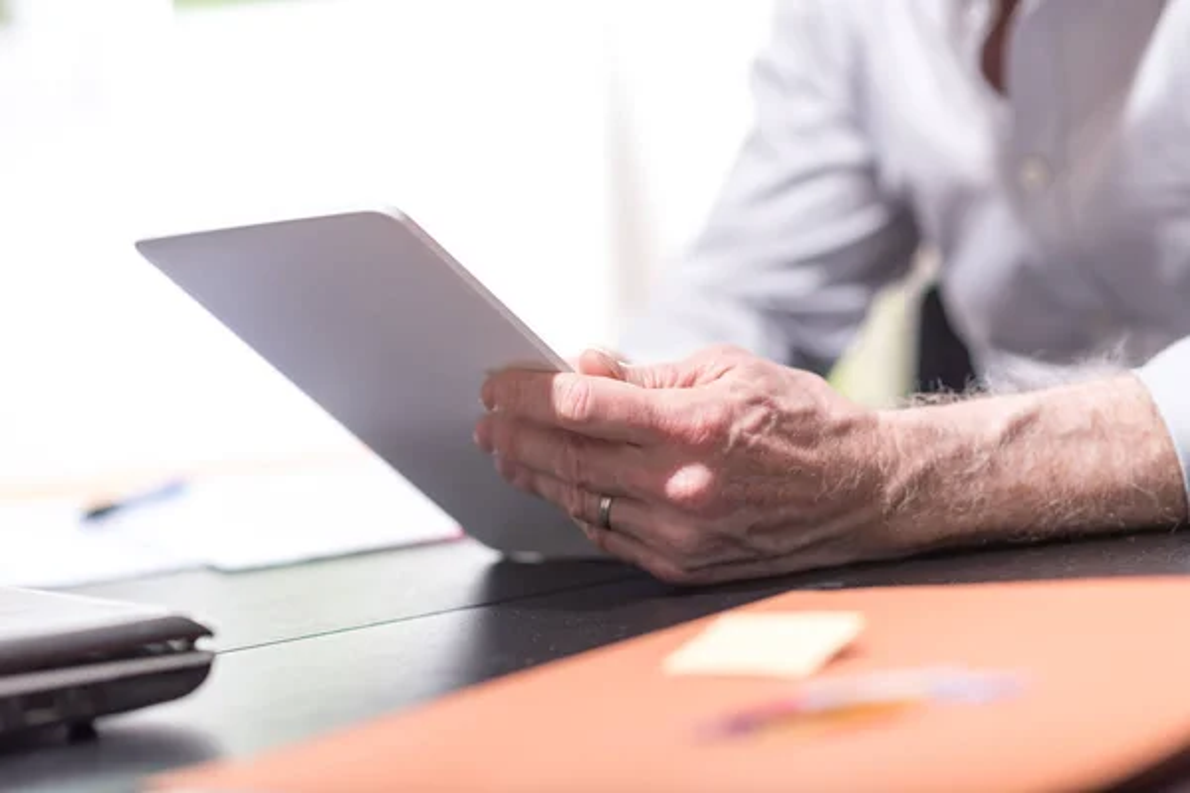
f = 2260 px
Measured point to point, the silver tablet at (x=379, y=349) and the yellow sticky note at (x=766, y=645) are 0.32m apart.
From the viewpoint of this photo, the yellow sticky note at (x=766, y=645) is 0.80m away.
The pen at (x=133, y=500) has a depth from the camera of 1.52m.
Relative to the camera, the surface at (x=1113, y=304) sits at a depth of 1.58m.
